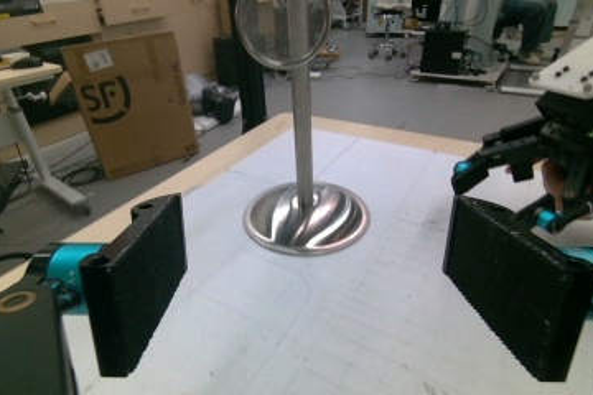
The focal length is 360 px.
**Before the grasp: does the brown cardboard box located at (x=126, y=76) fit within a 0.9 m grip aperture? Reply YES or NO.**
YES.

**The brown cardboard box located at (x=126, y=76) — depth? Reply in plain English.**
Roughly 1.67 m from the viewpoint.

